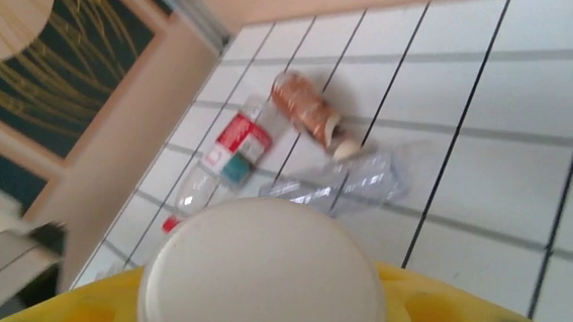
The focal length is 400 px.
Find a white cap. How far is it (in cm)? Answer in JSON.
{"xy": [260, 285], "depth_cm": 6.3}
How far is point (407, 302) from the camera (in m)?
0.07
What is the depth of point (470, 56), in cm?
45.3
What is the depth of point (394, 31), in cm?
55.2
